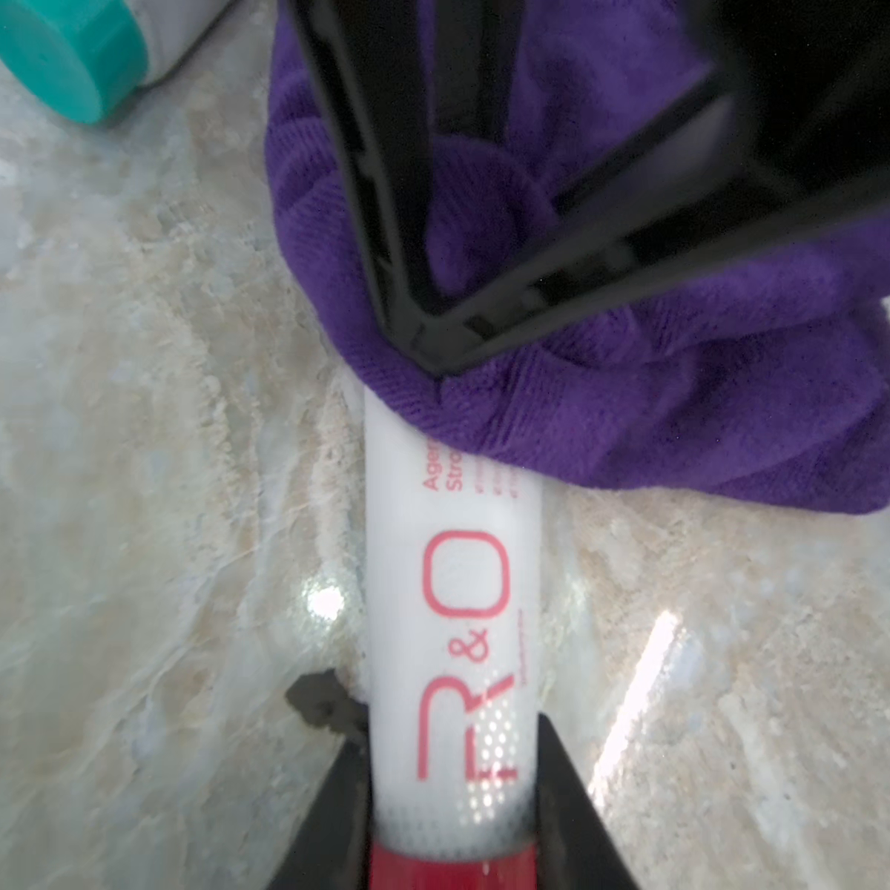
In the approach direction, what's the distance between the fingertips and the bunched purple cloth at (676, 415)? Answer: Roughly 1.3 in.
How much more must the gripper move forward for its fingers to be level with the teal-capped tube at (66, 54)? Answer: Roughly 2.9 in.
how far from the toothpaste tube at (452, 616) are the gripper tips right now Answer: Roughly 1.1 in.
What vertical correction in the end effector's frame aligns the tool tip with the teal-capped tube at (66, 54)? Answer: 4.4 in up.
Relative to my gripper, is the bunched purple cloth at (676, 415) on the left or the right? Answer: Right.
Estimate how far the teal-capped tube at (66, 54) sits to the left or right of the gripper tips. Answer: 3.4 in left.
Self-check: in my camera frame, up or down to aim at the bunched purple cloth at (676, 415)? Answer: Up.
